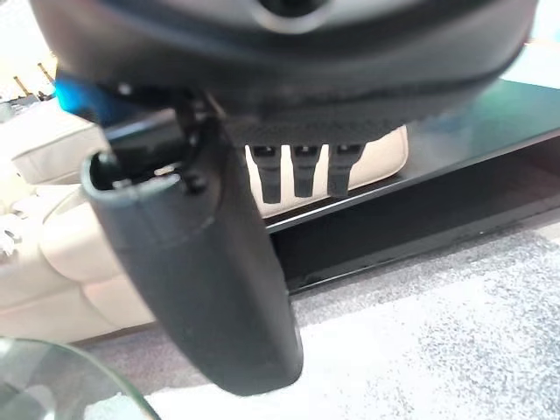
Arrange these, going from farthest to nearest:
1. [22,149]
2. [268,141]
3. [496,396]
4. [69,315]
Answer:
[69,315] → [22,149] → [496,396] → [268,141]

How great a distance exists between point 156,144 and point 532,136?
60.0 centimetres

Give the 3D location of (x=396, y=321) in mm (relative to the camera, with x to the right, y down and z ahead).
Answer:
(215, 188, 480)

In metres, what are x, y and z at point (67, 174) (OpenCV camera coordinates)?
(-0.369, -0.076, 0.466)

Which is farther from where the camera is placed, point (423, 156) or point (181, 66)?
point (423, 156)

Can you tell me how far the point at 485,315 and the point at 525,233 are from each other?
227 mm

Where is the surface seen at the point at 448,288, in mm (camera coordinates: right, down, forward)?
(320, 132, 497)

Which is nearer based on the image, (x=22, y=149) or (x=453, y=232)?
(x=22, y=149)

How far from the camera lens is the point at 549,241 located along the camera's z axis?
50.0 cm

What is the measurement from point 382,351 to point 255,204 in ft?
1.565

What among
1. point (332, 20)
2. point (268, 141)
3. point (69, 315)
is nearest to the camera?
point (332, 20)

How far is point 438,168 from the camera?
451mm

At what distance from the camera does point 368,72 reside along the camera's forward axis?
0.051 metres

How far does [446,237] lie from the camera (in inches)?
21.76

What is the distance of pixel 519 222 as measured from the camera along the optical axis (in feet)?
1.758

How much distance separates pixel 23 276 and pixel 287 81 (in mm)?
641

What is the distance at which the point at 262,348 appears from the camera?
7.4 cm

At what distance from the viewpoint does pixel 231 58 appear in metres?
0.048

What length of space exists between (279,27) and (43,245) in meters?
0.587

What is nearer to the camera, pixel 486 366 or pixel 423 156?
pixel 486 366

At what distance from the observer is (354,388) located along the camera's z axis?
1.371 feet

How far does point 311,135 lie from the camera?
0.071 m

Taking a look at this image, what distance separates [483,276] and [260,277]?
582 millimetres
